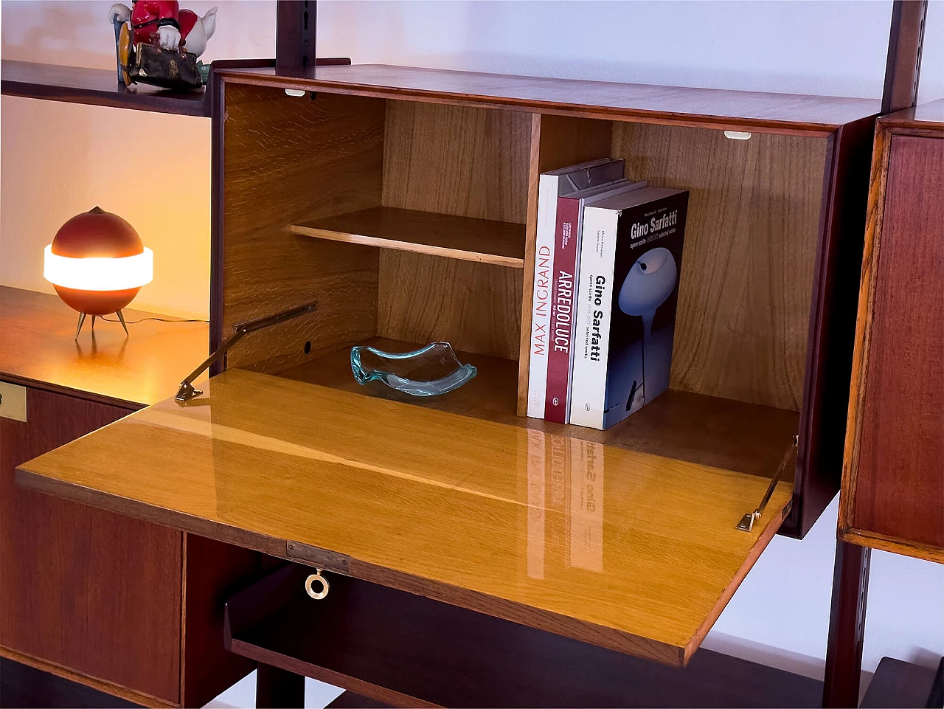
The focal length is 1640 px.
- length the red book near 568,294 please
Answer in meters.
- 0.3 m
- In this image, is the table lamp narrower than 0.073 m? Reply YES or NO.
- NO
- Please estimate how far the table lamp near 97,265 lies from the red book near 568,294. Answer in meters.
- 0.8 m
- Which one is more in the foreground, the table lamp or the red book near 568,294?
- the red book
